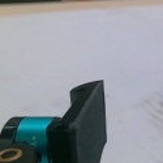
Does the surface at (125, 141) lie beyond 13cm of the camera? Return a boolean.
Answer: true
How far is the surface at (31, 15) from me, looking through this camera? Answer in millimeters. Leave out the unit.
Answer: 464
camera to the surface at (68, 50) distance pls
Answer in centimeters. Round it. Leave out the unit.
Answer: 39
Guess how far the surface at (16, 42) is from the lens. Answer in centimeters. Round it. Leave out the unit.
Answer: 39
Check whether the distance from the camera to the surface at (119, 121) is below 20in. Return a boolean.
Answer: true
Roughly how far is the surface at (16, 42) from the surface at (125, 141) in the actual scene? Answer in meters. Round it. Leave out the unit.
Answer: 0.20
